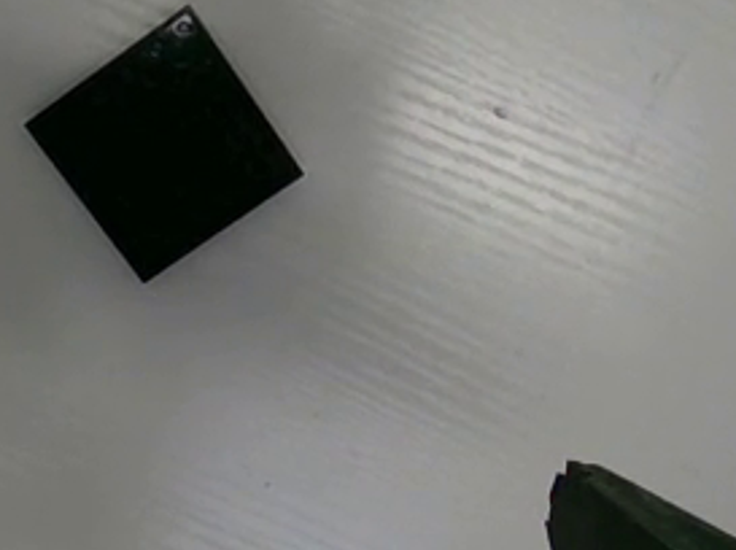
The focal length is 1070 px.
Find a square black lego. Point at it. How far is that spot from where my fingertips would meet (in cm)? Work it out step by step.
Where the fingertips would meet: pixel (231, 485), depth ~ 14.9 cm
Square black lego: pixel (163, 141), depth ~ 25.3 cm
Ahead = object depth - fingertip depth = 25.3 - 14.9 = 10.4 cm
Right of the fingertips ~ -1.8 cm
Down from the fingertips ~ -6.7 cm
Distance = sqrt(ahead**2 + right**2 + down**2) = sqrt(10.4**2 + (-1.8)**2 + (-6.7)**2) = 12.5 cm
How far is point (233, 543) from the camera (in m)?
0.29
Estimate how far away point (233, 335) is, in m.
0.27
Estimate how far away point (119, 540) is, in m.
0.29
